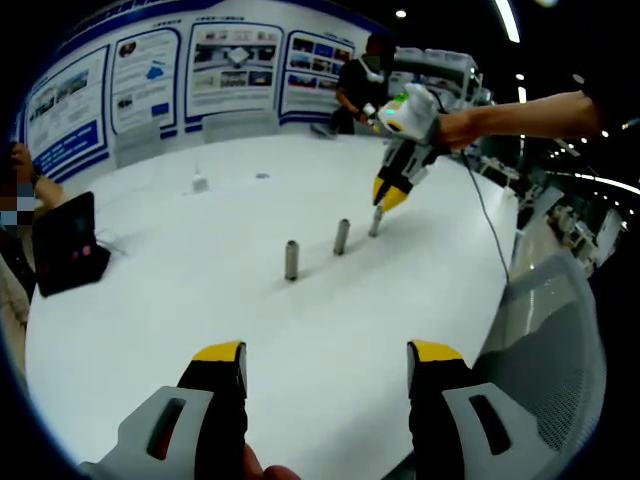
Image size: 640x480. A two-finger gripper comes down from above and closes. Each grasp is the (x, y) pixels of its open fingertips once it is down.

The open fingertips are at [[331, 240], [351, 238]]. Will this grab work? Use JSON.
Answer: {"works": true}

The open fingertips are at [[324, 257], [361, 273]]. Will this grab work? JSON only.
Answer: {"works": false, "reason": "misses"}

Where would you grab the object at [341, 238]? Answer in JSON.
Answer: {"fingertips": [[324, 233], [358, 244]]}

